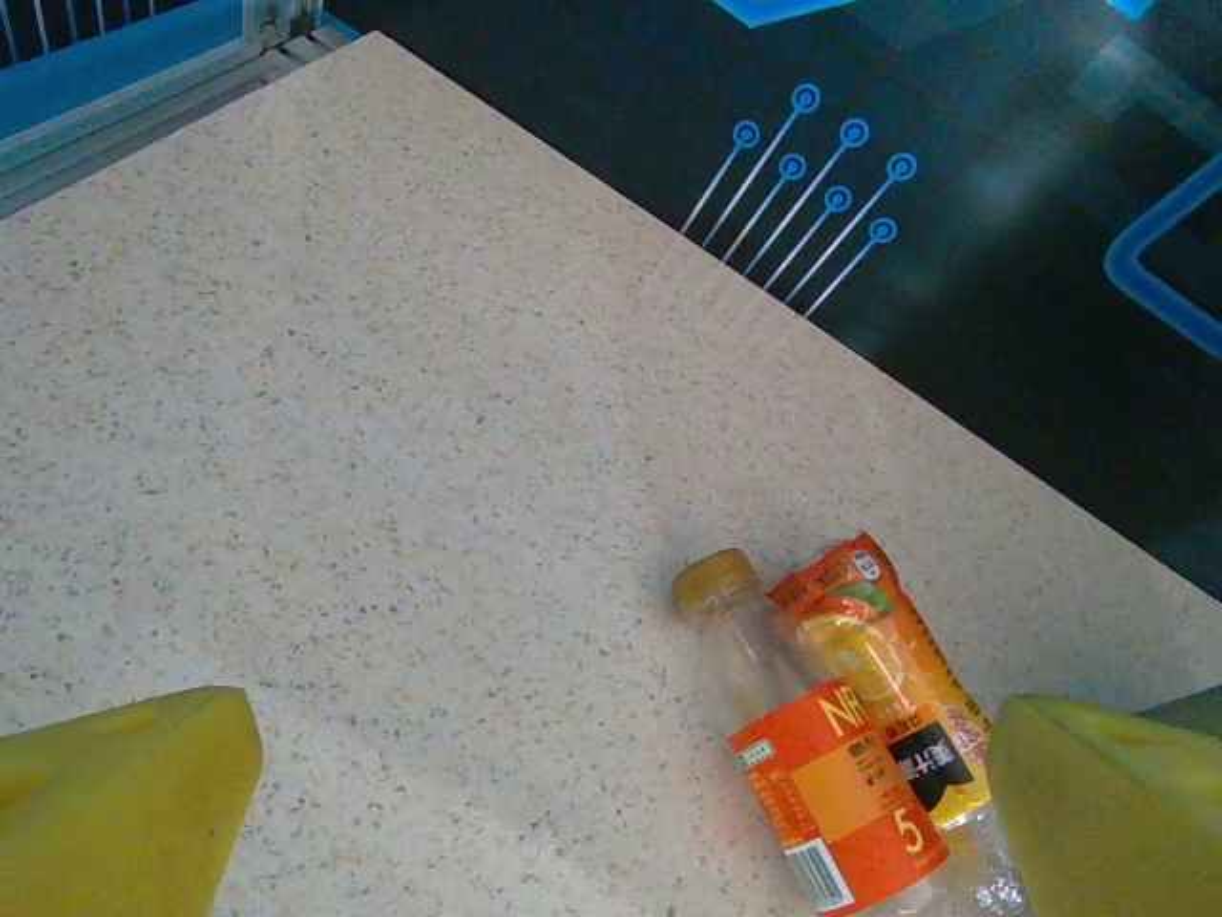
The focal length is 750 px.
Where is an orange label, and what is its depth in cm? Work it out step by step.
Position in the image: (860, 839)
Edges: (778, 835), (897, 766)
Size in pixels = √((897 - 778)² + (835 - 766)²) = 138 px
True size ≈ 5.5 cm
Depth = focal length × true size / size in pixels = 750 × 5.5 / 138 = 29.9 cm
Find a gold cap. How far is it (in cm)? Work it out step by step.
Position in the image: (728, 568)
Edges: (672, 599), (751, 564)
Size in pixels = √((751 - 672)² + (599 - 564)²) = 86 px
True size ≈ 4.0 cm
Depth = focal length × true size / size in pixels = 750 × 4.0 / 86 = 34.9 cm
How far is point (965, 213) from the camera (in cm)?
46.6
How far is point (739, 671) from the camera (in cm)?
33.4
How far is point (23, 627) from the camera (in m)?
0.249
